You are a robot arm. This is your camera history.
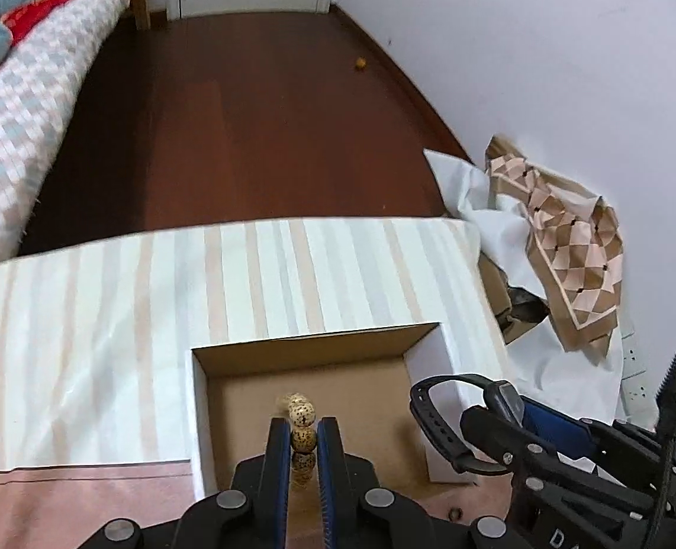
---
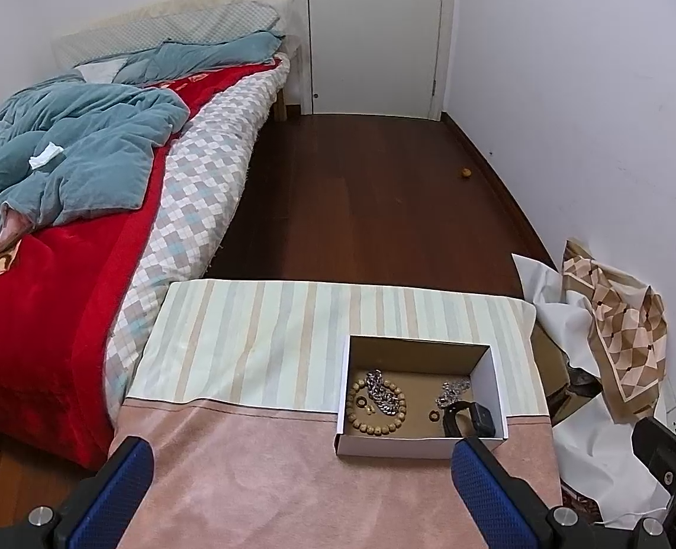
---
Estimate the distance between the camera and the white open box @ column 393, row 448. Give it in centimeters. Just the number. 34.0
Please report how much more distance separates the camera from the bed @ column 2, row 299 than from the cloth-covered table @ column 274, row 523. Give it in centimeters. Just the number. 13.0
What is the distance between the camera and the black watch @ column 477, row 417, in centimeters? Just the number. 34.0
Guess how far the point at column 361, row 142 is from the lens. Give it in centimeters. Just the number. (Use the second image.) 196.7
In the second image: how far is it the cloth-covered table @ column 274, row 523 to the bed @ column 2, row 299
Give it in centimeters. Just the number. 59.7
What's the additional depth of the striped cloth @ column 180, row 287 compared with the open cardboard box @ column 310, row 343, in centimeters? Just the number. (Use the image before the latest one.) 6.0
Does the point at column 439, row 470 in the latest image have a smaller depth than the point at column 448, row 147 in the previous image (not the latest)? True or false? true
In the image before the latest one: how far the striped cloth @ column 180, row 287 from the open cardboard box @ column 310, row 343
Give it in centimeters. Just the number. 13.8
